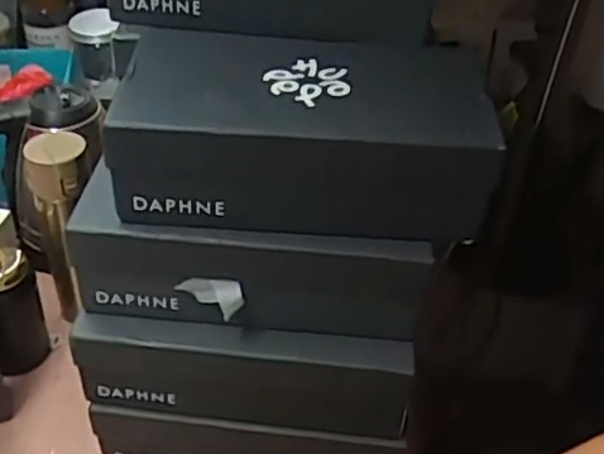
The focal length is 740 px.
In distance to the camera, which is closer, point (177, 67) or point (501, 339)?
point (177, 67)

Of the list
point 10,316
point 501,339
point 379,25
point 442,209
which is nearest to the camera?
point 442,209

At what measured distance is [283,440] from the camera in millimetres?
686

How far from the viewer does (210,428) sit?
685 mm

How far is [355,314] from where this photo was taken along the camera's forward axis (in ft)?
2.061

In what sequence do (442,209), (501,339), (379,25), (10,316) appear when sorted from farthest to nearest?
(501,339) > (10,316) > (379,25) > (442,209)

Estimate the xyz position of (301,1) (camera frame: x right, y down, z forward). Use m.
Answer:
(-0.001, -0.198, 0.657)

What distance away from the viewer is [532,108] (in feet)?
2.739

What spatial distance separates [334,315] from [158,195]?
179 mm

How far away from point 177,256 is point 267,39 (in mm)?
219

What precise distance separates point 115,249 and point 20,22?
0.706 metres

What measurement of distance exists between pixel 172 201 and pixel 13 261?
0.928ft

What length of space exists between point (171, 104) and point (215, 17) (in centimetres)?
15.7

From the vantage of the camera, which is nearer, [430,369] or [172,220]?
[172,220]

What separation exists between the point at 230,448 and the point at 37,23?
0.776 meters

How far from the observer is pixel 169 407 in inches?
26.64

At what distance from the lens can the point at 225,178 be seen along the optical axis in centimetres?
56.6

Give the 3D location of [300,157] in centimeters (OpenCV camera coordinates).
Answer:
(-0.2, -5.2, 55.5)

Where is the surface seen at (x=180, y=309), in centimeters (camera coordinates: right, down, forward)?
(-10.5, 7.1, 63.5)

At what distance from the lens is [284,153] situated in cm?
55.2

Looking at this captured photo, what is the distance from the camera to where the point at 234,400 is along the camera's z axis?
660mm

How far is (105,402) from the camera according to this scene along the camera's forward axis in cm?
67.6

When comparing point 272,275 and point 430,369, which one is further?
point 430,369
